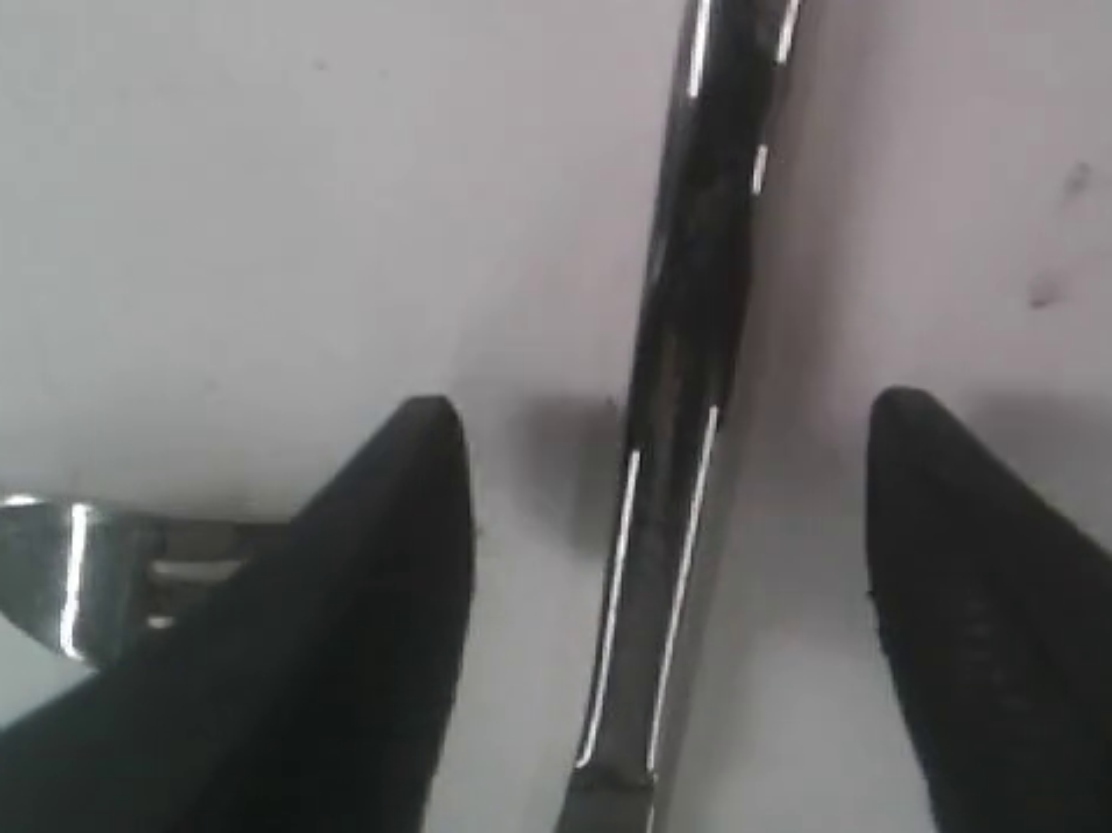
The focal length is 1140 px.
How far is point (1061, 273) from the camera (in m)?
0.132
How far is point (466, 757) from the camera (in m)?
0.153
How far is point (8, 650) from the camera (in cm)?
14.7
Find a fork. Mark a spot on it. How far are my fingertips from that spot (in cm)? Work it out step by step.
Where the fingertips would meet: pixel (645, 552), depth ≈ 12.0 cm
Fork: pixel (82, 573), depth ≈ 13.9 cm
Ahead = object depth - fingertip depth = 13.9 - 12.0 = 1.9 cm
Right of the fingertips ≈ -6.8 cm
Down from the fingertips ≈ 0.7 cm
Distance = √(ahead² + right² + down²) = √(1.9² + (-6.8)² + 0.7²) = 7.1 cm
